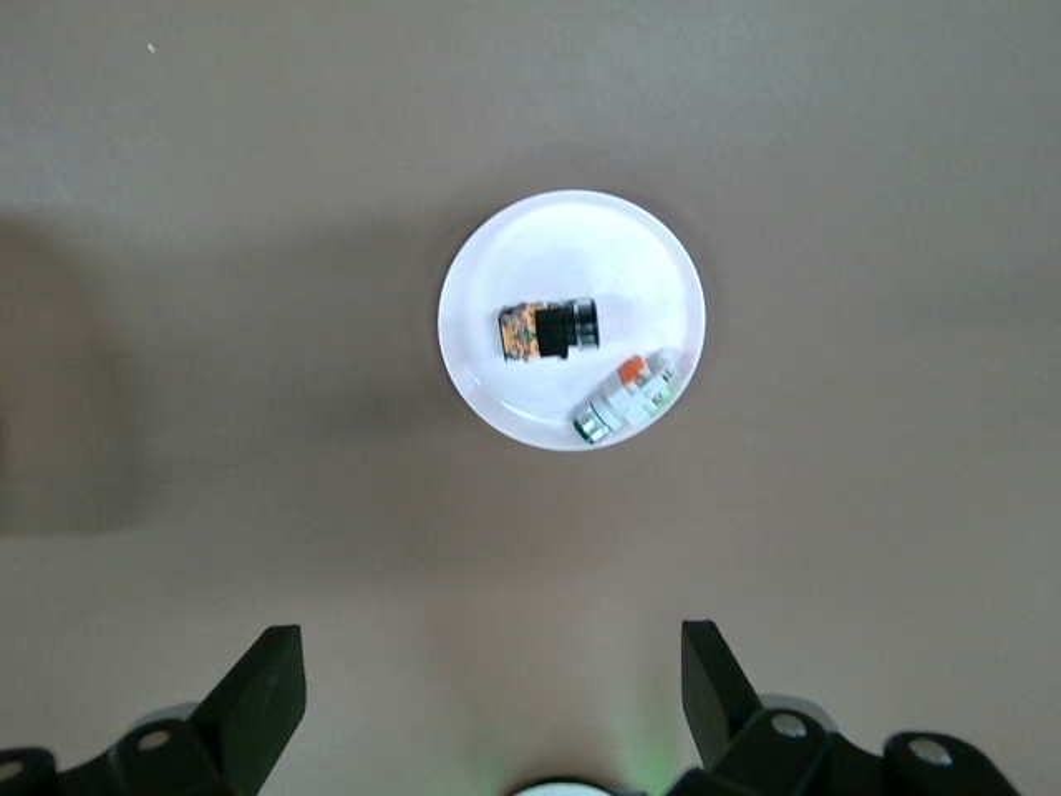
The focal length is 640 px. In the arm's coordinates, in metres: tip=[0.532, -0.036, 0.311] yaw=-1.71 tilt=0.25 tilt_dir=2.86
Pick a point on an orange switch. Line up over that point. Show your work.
Orange switch: at (547, 329)
Where the gripper would land: (529, 335)
Error right in the image ≈ 0.013 m
Error up in the image ≈ 0.004 m
Image right, in the arm's axes = (cos(yaw), sin(yaw)) = (cos(-1.71), sin(-1.71)) = (-0.139, -0.990)
Image up, in the arm's axes = (-sin(yaw), cos(yaw)) = (0.990, -0.139)
Move = error right × image right + error up × image up = 0.013 × (-0.139, -0.990) + 0.004 × (0.990, -0.139) = (0.002, -0.013) m
New position = tip + move = (0.532, -0.036) + (0.002, -0.013) = (0.534, -0.049) m
Distance to move = √(0.002² + (-0.013)²) = 0.013 m
Lined up already (within 0.02 m)? 0.013 < 0.02, so yes
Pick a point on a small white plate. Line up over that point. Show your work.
Small white plate: at (498, 392)
Where the gripper would land: (529, 335)
Error right in the image ≈ -0.024 m
Error up in the image ≈ -0.051 m
Image right, in the arm's axes = (cos(yaw), sin(yaw)) = (cos(-1.71), sin(-1.71)) = (-0.139, -0.990)
Image up, in the arm's axes = (-sin(yaw), cos(yaw)) = (0.990, -0.139)
Move = error right × image right + error up × image up = -0.024 × (-0.139, -0.990) + (-0.051) × (0.990, -0.139) = (-0.047, 0.031) m
New position = tip + move = (0.532, -0.036) + (-0.047, 0.031) = (0.485, -0.005) m
Distance to move = √((-0.047)² + 0.031²) = 0.056 m
Lined up already (within 0.02 m)? 0.056 ≥ 0.02, so no
